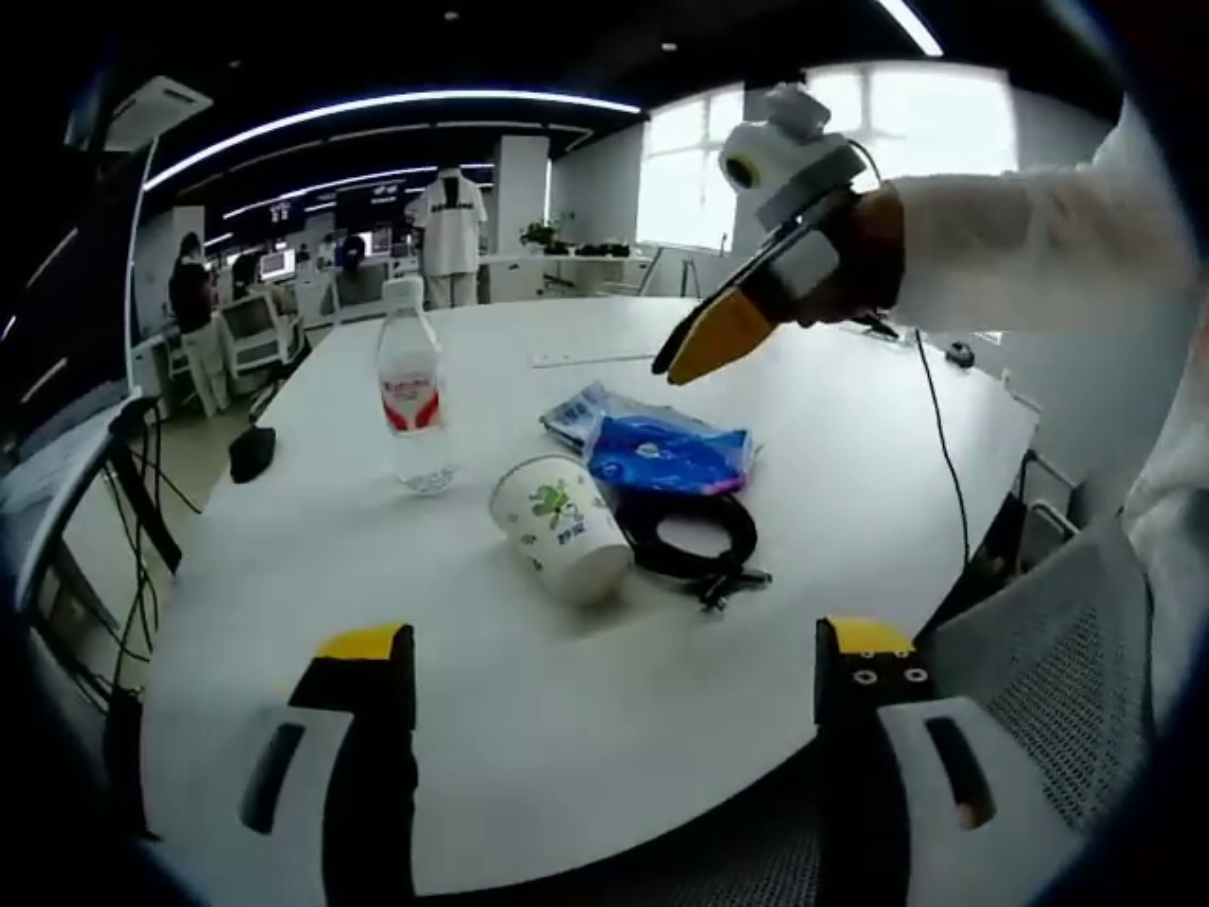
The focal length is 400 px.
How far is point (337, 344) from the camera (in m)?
0.724
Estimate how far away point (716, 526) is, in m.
0.303
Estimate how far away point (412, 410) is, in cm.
26.7
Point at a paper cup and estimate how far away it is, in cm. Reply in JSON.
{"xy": [548, 505], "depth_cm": 22.6}
